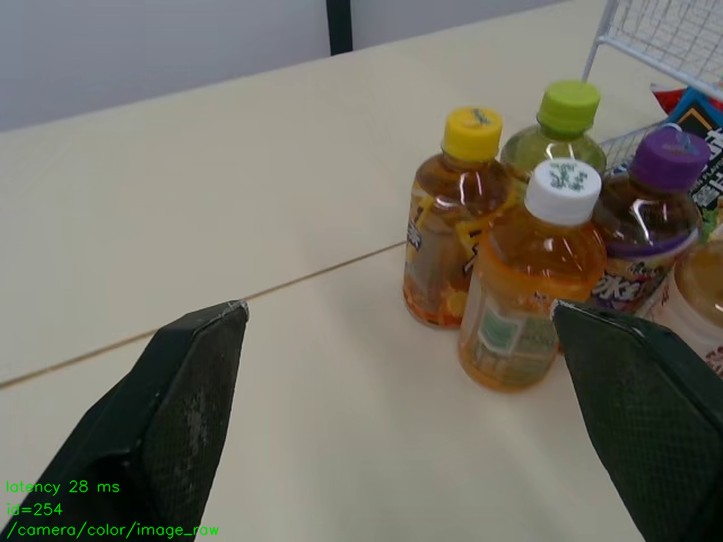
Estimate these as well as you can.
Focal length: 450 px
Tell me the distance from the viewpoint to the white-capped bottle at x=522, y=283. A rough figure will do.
The distance between the lens and the white-capped bottle at x=522, y=283 is 8 in.

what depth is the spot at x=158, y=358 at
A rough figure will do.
The z-distance from the camera to the spot at x=158, y=358 is 3 in.

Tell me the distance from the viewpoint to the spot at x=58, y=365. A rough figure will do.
By my estimate, the spot at x=58, y=365 is 13 in from the camera.

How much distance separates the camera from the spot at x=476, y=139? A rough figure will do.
The distance from the camera to the spot at x=476, y=139 is 9 in.

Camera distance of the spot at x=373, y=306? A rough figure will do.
The photo places the spot at x=373, y=306 at a depth of 14 in.

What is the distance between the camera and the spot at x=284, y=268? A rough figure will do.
The distance between the lens and the spot at x=284, y=268 is 15 in.

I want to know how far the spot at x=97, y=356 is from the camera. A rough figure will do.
Looking through the camera, the spot at x=97, y=356 is about 13 in away.

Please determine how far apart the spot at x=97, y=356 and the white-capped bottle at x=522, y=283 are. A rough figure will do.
A straight line from the spot at x=97, y=356 to the white-capped bottle at x=522, y=283 would be 12 in long.

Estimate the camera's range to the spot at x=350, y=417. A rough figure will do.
In this image, the depth of the spot at x=350, y=417 is roughly 11 in.

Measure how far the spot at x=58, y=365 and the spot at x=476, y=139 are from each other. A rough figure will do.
The segment joining the spot at x=58, y=365 and the spot at x=476, y=139 has a length of 13 in.

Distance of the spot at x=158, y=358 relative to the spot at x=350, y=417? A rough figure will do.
In the real scene, the spot at x=350, y=417 and the spot at x=158, y=358 are separated by 9 in, point to point.

